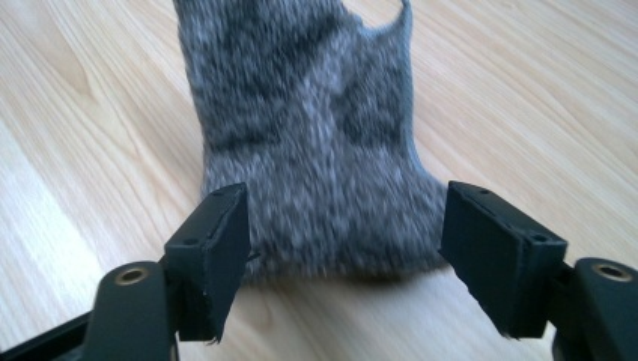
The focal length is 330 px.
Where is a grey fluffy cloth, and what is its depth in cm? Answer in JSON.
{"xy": [300, 75], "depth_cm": 14.4}
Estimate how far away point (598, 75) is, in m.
0.243
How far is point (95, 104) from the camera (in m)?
0.174
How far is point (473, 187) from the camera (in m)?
0.090
